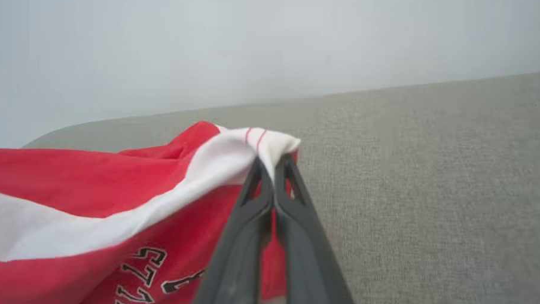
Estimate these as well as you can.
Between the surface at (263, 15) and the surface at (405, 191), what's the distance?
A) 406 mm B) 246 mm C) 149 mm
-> A)
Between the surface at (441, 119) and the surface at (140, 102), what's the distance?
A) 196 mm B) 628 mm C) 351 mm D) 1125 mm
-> B)
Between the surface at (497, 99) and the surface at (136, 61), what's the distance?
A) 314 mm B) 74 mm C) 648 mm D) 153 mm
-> C)
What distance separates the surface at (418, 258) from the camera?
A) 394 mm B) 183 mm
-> B)
